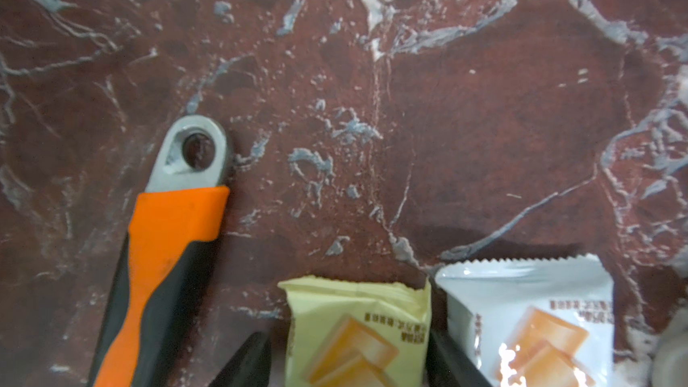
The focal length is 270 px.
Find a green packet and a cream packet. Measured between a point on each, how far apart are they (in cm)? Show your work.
Green packet: at (357, 340), depth ≈ 8.5 cm
Cream packet: at (530, 311), depth ≈ 8.3 cm
Gap across the image ≈ 5.3 cm
Depth gap = 8.5 − 8.3 = 0.2 cm
Total distance = √(gap across the image² + depth gap²) = √(5.3² + 0.2²) = 5.3 cm
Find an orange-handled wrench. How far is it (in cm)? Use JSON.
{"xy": [167, 257], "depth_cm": 9.0}
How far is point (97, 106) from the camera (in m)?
0.10
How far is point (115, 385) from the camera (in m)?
0.09
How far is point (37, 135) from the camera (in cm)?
10.6
